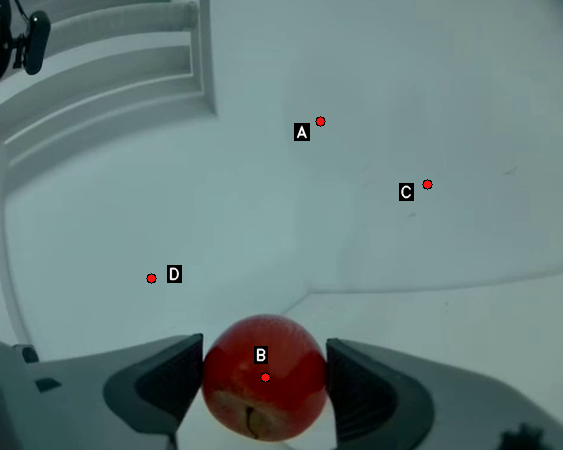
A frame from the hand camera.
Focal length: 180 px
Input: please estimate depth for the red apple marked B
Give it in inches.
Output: 2.2 in.
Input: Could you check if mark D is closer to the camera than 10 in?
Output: No.
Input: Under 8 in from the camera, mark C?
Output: No.
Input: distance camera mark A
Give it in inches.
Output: 14.2 in.
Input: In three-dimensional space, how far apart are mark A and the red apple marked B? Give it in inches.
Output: 16.6 in.
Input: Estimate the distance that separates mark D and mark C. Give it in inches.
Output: 25.8 in.
